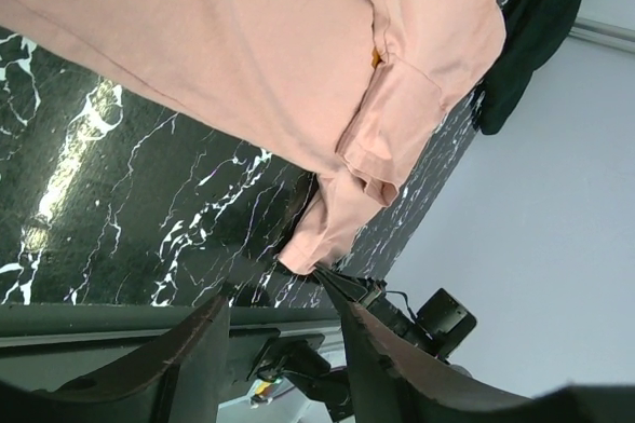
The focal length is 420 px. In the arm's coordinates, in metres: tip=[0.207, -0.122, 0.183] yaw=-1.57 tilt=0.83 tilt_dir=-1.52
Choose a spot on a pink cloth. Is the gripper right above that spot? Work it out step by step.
Pink cloth: pixel (266, 64)
Going straight down, the gripper lands at: (52, 122)
Error right in the picture ≈ 0.157 m
Error up in the picture ≈ -0.016 m (as if seen from straight overhead; perspective puts the point's pixel above the landing spot)
Picture right, in the arm's axes = (cos(yaw), sin(yaw)) = (cos(-1.57), sin(-1.57)) = (0.001, -1.000)
Picture up, in the arm's axes = (-sin(yaw), cos(yaw)) = (1.000, 0.001)
Move = error right × picture right + error up × picture up = 0.157 × (0.001, -1.000) + (-0.016) × (1.000, 0.001) = (-0.016, -0.157) m
Goal = tip + move = (0.207, -0.122) + (-0.016, -0.157) = (0.191, -0.279) m
Distance to move = √((-0.016)² + (-0.157)²) = 0.158 m
Lined up (within 0.02 m)? 0.158 ≥ 0.02, so no
